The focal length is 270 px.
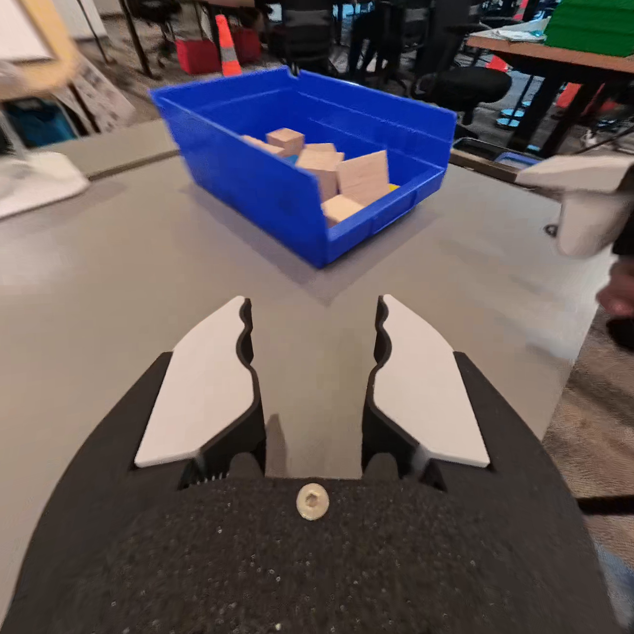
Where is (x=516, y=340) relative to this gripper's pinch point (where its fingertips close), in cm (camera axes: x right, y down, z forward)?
(17.4, 3.0, 8.8)

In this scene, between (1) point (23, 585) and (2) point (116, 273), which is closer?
(1) point (23, 585)

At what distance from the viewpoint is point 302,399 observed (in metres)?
0.20

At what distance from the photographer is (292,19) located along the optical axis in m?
2.03

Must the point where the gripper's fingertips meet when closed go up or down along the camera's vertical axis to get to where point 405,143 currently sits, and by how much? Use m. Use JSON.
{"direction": "up", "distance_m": 0.206}

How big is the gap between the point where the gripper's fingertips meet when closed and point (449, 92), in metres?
2.16

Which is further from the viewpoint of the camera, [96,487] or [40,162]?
[40,162]

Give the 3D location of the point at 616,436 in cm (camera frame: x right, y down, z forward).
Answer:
(94.5, 37.6, 84.0)

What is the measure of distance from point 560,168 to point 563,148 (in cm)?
303.3

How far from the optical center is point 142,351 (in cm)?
21.7

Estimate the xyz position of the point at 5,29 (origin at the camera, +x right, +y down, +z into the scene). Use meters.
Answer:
(-0.299, -0.276, 0.256)

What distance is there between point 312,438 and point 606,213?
0.760ft

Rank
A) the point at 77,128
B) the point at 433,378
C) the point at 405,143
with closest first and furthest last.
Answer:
the point at 433,378
the point at 405,143
the point at 77,128

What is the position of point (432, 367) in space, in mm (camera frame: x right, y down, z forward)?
(36, 16, 84)

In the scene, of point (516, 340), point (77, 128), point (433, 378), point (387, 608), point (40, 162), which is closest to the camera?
point (387, 608)

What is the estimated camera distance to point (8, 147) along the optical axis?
3.493ft

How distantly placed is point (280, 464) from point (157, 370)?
0.12 meters

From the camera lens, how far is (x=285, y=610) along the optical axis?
0.04 metres

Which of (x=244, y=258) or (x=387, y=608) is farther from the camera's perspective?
(x=244, y=258)

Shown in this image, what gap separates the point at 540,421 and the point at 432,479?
18.8cm

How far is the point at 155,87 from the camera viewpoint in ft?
9.91

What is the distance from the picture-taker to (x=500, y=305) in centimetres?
25.6

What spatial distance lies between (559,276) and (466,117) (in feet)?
7.00

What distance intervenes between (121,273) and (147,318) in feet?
0.24

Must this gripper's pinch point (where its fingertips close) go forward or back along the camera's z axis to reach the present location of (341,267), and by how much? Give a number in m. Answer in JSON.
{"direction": "forward", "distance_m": 0.140}

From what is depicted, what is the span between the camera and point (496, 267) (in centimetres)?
28.8

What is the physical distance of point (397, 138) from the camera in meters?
0.33
